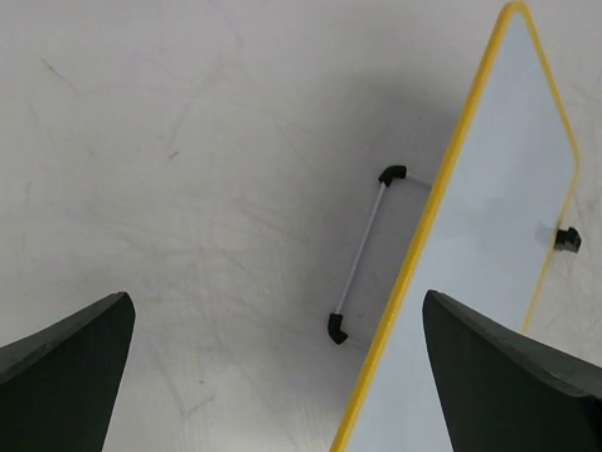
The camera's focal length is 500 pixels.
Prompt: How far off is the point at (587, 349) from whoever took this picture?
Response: It's 0.440 m away.

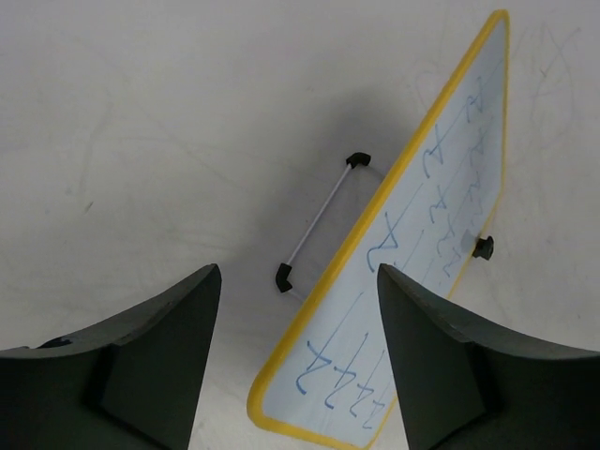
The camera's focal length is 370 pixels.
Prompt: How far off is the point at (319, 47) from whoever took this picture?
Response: It's 0.369 m away.

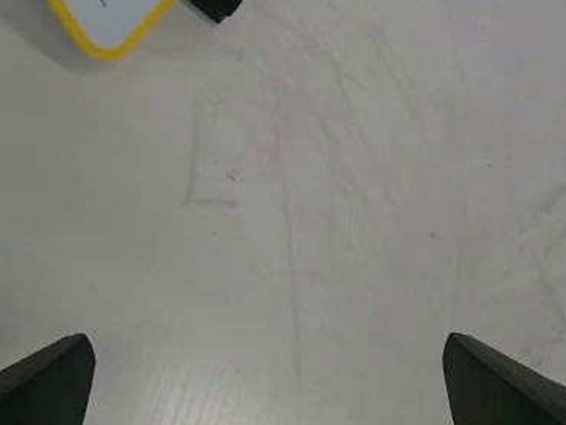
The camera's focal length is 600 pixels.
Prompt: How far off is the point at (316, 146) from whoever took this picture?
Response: It's 0.363 m away.

